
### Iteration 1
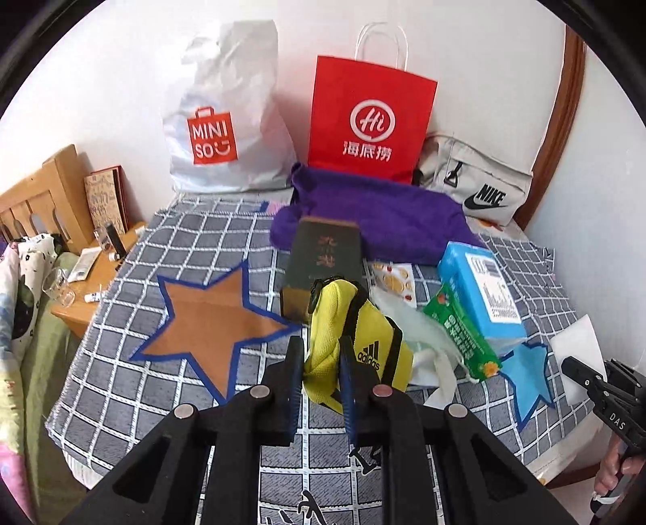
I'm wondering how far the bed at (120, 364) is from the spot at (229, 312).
Roughly 150mm.

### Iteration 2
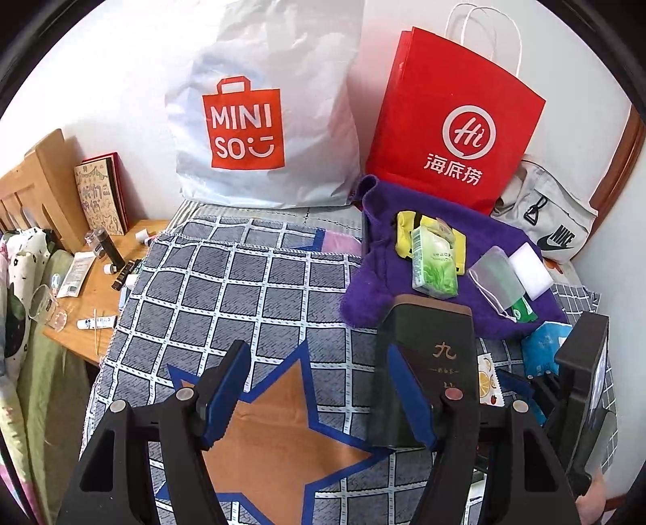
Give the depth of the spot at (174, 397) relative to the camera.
Roughly 68mm.
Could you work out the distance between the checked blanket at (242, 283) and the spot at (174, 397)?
Roughly 188mm.
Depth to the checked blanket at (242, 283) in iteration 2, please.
Roughly 251mm.
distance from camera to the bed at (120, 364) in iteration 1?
Roughly 199mm.
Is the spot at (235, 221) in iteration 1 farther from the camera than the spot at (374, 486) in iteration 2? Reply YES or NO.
YES.
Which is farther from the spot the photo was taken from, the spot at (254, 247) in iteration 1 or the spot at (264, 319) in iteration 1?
The spot at (254, 247) in iteration 1.
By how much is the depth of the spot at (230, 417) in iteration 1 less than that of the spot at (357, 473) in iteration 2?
98mm.
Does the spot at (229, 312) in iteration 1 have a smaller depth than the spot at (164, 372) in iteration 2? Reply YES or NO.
NO.
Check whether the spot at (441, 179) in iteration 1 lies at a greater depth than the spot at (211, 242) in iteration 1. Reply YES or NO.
YES.
